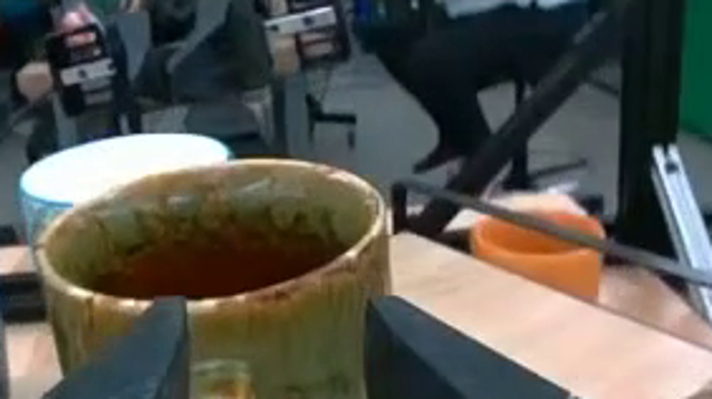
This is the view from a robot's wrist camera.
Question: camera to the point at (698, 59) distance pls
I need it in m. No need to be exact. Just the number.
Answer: 3.9

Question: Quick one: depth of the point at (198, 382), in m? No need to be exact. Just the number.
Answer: 0.2

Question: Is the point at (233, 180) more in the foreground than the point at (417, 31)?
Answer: Yes.

